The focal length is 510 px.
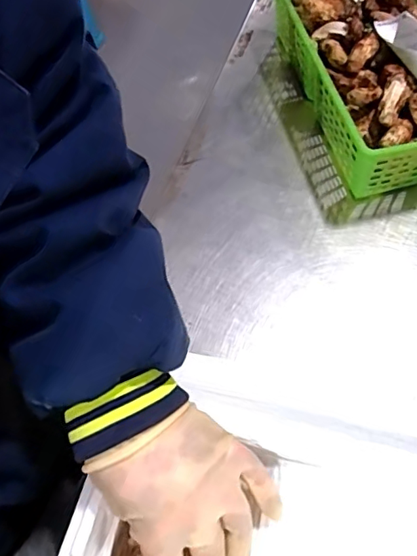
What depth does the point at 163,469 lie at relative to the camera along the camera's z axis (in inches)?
12.07

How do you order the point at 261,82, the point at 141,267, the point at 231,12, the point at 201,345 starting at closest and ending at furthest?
the point at 141,267 → the point at 201,345 → the point at 261,82 → the point at 231,12

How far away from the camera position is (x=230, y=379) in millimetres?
507

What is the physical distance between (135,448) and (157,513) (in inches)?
1.47

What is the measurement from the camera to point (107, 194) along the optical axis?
33.1 centimetres

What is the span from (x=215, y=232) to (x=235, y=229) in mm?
24

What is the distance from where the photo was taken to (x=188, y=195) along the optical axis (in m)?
0.610

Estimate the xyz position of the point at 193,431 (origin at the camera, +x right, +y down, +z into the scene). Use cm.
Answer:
(-0.9, 9.6, 32.9)

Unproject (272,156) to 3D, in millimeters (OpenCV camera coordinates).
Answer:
(81, -154, 633)

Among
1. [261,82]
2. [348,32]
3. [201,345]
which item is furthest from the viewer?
[261,82]

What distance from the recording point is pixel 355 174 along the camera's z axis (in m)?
0.562

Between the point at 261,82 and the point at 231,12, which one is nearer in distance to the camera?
the point at 261,82

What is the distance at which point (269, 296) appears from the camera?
54.4 cm

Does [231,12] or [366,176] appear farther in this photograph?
[231,12]

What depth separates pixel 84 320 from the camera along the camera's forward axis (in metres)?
0.298

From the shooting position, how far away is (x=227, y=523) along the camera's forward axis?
0.325 meters

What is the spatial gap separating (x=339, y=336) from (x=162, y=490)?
0.280m

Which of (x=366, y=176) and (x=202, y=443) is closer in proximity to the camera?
(x=202, y=443)

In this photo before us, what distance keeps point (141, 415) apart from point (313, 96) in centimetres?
49.8

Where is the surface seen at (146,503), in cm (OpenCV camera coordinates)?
(-3.4, 12.6, 29.8)

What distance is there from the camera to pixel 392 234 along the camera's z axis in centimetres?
56.6

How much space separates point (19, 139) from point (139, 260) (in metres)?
0.133

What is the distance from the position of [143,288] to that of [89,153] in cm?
9.1
